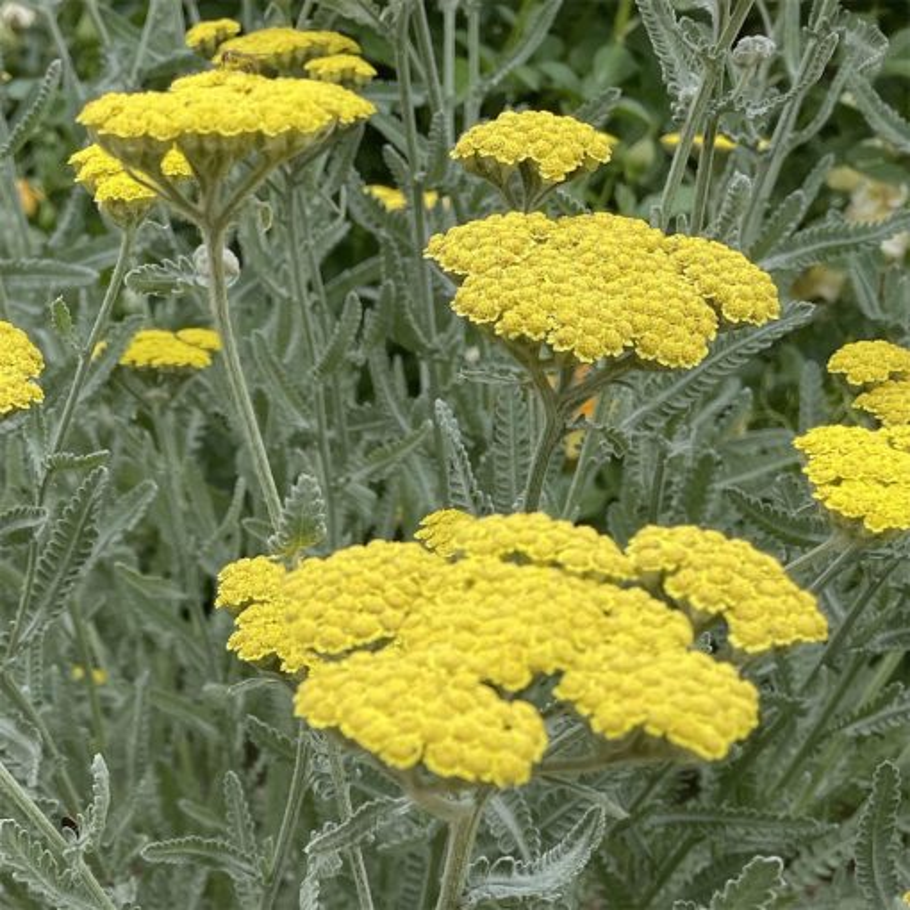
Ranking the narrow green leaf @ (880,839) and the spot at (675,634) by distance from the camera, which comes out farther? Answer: That would be the narrow green leaf @ (880,839).
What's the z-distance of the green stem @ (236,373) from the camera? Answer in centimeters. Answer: The green stem @ (236,373) sits about 45.0 cm away.
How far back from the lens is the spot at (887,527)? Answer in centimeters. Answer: 44.3 cm.
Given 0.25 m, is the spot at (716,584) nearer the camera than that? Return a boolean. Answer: False
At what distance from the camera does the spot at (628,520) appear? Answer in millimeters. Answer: Its depth is about 602 mm.
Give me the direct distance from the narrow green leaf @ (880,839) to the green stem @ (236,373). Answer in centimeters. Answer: 18.3 cm or so.
